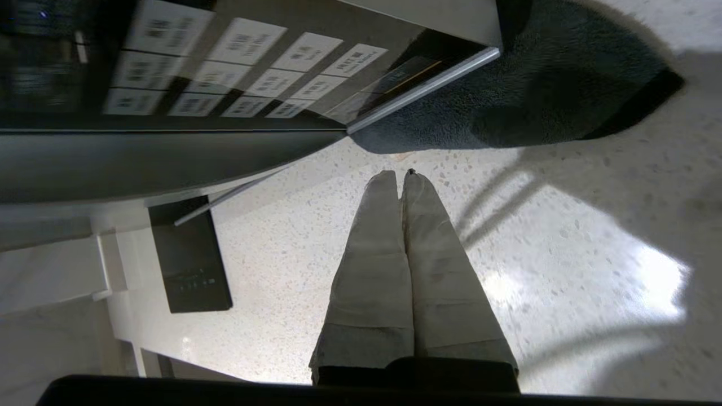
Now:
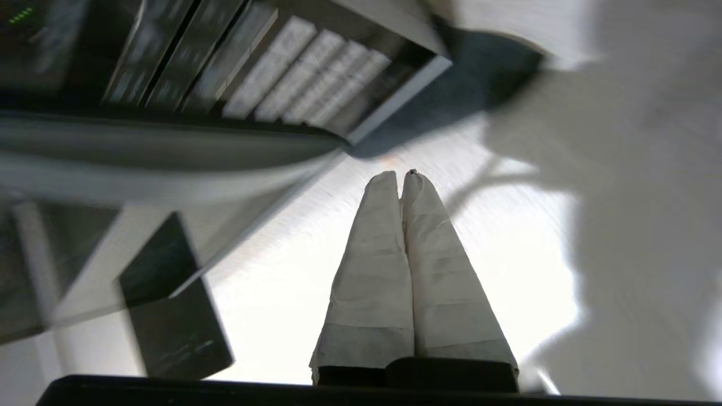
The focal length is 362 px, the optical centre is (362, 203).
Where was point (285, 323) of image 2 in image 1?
[278, 289]
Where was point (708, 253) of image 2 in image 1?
out of view
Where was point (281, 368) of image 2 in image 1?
[272, 329]
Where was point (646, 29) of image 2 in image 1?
out of view
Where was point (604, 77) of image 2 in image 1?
out of view
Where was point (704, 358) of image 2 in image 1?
out of view
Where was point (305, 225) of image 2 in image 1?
[306, 192]
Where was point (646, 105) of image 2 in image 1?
out of view
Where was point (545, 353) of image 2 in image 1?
out of view
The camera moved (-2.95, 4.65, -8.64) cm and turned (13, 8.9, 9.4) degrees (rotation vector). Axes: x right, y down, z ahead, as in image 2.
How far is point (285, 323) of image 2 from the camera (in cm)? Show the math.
Match in image 1: (278, 289)
Lens distortion: small
Corrected for the turn = (278, 289) rotated by (-13, -8.9, -9.4) degrees = (230, 409)
Parallax in y = 409 - 323 = 86 px
Pixels from centre = 409 - 203 = 206 px
Depth = (focal length · move down - pixels from centre · move ahead) / parallax = (362 · 4.65 - 206 · (-8.64)) / 86 = (1683.3 - (-1779.84)) / 86 = 3463.14 / 86 = 40.3 cm
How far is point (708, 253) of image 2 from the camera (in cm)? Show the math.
Match in image 1: out of view, so can't triangulate
Depth by eye ≈ 19.7 cm
